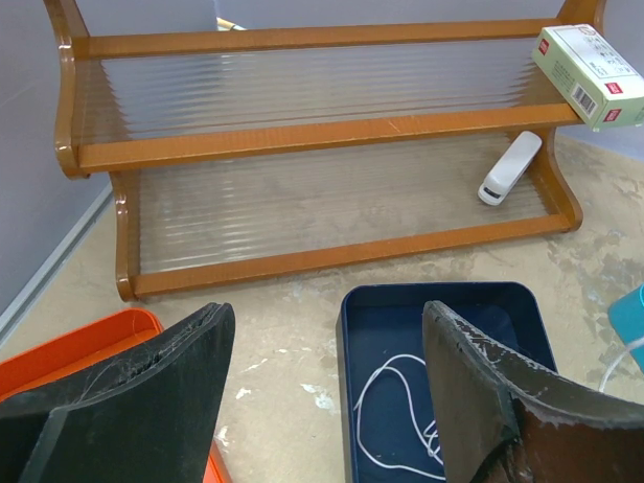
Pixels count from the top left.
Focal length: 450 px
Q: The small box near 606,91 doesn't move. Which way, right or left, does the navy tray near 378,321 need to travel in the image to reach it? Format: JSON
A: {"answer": "right"}
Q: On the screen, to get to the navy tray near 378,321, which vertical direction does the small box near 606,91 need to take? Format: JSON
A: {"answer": "down"}
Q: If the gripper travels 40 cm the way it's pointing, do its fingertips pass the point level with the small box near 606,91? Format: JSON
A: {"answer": true}
